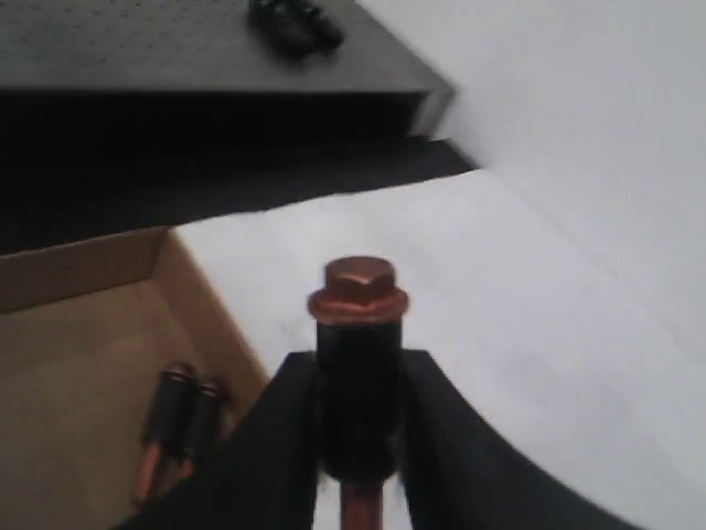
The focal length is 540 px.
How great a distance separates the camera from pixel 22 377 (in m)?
0.234

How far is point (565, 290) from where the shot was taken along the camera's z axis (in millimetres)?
388

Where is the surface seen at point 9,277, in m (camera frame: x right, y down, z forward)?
(-0.151, 0.016, 0.241)

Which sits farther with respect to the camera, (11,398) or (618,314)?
(618,314)

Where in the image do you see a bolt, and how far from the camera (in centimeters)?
(359, 288), 9.6 centimeters

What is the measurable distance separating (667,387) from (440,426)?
0.347 m

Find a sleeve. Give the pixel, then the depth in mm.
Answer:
[356,424], 100 mm

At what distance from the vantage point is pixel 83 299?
0.878 ft

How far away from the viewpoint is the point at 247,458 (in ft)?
0.252

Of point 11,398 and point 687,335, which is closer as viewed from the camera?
point 11,398

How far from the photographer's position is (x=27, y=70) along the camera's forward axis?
331 millimetres

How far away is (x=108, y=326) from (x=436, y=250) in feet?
0.676

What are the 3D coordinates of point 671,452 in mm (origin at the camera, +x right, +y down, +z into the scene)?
(193, 128, 334)

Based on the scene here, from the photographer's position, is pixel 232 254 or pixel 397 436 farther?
pixel 232 254

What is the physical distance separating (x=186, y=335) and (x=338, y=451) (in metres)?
0.191

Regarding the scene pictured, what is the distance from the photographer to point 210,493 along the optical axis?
68 millimetres

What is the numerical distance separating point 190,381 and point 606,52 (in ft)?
1.682

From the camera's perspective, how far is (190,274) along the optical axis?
278mm

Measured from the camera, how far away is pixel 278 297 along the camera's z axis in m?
0.306
